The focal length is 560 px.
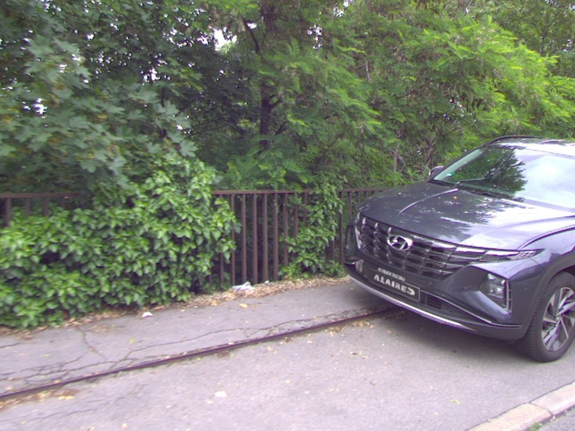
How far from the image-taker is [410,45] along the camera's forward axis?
255 inches

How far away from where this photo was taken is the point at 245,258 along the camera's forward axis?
25.2 feet

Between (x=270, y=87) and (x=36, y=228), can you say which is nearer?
(x=36, y=228)

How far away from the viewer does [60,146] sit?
4226 millimetres

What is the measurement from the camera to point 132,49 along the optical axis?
7923mm

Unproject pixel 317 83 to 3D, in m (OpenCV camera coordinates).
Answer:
(0.30, -1.32, 5.76)

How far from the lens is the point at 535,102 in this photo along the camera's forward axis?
1095 centimetres

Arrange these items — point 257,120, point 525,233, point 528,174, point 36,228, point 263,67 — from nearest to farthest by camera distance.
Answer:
point 36,228
point 525,233
point 263,67
point 528,174
point 257,120

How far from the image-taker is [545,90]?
11851mm

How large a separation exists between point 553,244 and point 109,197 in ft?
11.1

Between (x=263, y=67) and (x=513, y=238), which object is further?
(x=263, y=67)

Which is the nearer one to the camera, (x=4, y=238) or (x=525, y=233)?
(x=4, y=238)

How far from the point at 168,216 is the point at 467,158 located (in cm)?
328

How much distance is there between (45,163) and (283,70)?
243cm

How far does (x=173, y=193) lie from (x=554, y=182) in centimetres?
486

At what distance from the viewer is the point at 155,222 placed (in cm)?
452

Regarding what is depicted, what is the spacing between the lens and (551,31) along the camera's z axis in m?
19.4

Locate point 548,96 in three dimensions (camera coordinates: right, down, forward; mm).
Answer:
(4840, -2173, 10867)

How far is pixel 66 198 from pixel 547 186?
560 cm

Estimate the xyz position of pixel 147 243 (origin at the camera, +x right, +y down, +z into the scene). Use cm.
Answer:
(-112, 21, 443)

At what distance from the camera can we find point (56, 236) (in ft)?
13.3

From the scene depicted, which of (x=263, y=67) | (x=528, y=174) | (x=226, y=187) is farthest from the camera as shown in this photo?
(x=528, y=174)

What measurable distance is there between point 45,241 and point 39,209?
50 cm
